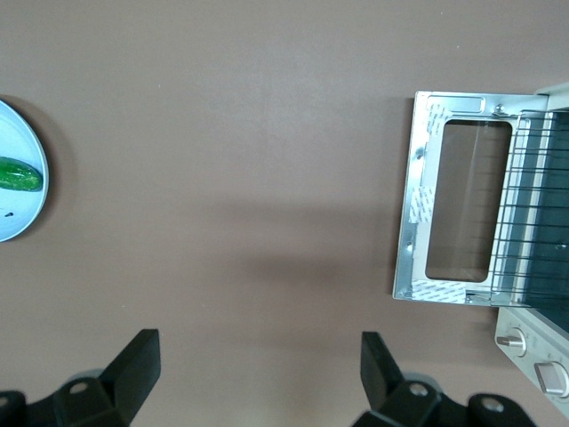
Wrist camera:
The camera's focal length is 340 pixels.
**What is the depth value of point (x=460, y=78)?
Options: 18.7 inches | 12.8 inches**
18.7 inches

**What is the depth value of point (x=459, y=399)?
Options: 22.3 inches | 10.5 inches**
22.3 inches

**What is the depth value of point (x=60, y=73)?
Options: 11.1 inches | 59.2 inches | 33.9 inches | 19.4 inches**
19.4 inches

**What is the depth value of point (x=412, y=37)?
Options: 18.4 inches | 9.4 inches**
18.4 inches

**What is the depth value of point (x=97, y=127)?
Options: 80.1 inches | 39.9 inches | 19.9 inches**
19.9 inches

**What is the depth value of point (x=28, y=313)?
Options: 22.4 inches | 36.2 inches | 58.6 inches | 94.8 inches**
22.4 inches

